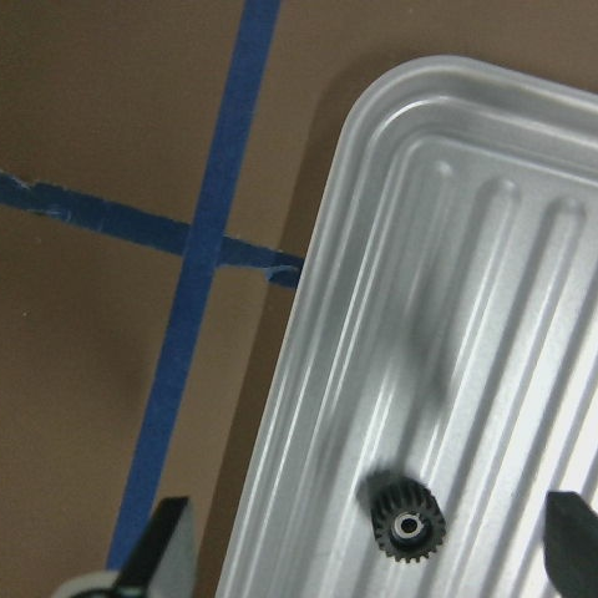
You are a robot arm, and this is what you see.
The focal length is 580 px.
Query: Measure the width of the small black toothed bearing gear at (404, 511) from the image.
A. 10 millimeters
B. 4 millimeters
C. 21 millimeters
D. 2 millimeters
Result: C. 21 millimeters
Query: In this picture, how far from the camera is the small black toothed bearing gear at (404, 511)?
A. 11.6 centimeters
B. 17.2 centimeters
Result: B. 17.2 centimeters
